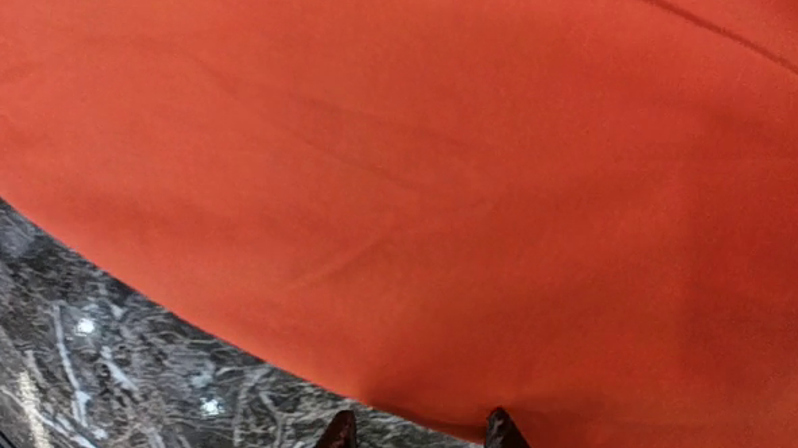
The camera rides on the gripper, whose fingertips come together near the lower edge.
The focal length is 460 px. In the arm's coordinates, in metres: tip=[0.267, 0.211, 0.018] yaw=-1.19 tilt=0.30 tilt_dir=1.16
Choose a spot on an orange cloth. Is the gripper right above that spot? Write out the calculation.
Orange cloth: pixel (466, 143)
Spot straight below the gripper: (427, 411)
Gap right in the picture ≈ 0.007 m
Gap up in the picture ≈ 0.062 m
Picture right, in the arm's axes = (cos(yaw), sin(yaw)) = (cos(-1.19), sin(-1.19)) = (0.372, -0.928)
Picture up, in the arm's axes = (-sin(yaw), cos(yaw)) = (0.928, 0.372)
Move = gap right * picture right + gap up * picture up = 0.007 * (0.372, -0.928) + 0.062 * (0.928, 0.372) = (0.060, 0.017) m
New position = tip + move = (0.267, 0.211) + (0.060, 0.017) = (0.327, 0.228) m
Length of the move = sqrt(0.060^2 + 0.017^2) = 0.062 m
Lined up (within 0.02 m)? 0.062 >= 0.02, so no
